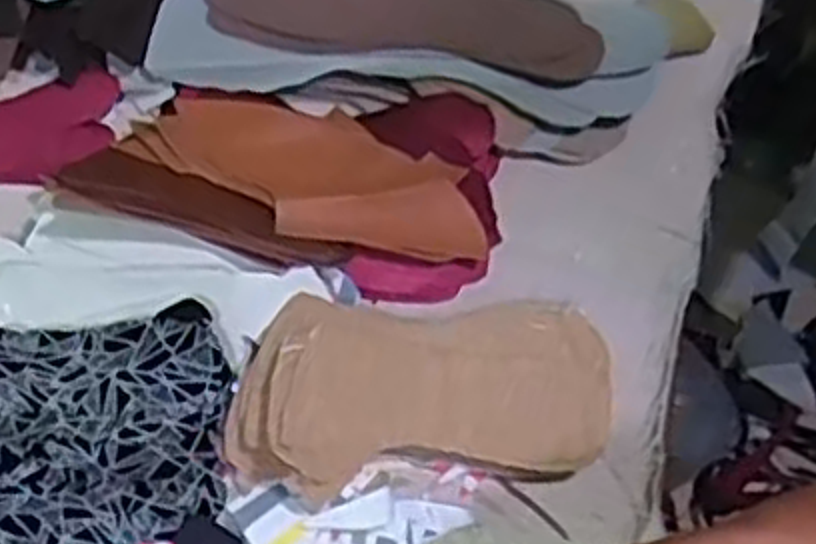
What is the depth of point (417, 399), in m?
0.586
